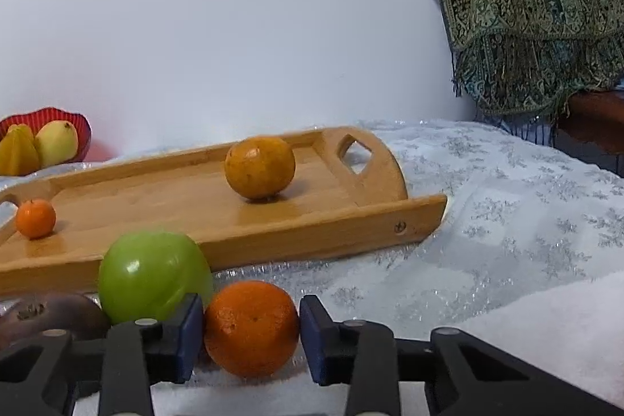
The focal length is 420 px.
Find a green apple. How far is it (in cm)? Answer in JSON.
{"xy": [147, 270], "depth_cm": 18.4}
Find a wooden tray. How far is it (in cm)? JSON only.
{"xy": [169, 190], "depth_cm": 39.5}
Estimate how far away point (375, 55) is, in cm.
75.3
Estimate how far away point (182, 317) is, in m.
0.112
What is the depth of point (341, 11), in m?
0.729
